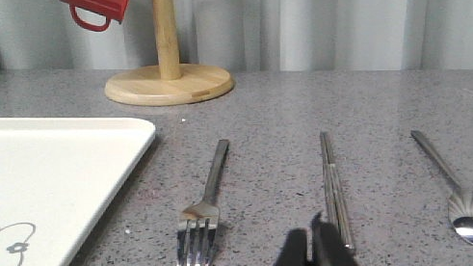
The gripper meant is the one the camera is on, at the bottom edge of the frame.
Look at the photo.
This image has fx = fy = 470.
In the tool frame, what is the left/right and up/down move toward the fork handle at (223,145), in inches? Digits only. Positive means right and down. -3.1, 3.5
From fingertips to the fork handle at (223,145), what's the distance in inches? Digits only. 12.5
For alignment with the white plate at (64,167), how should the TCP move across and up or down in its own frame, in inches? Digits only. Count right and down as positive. -7.7, 3.5
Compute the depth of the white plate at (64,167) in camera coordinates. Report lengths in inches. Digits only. 15.0
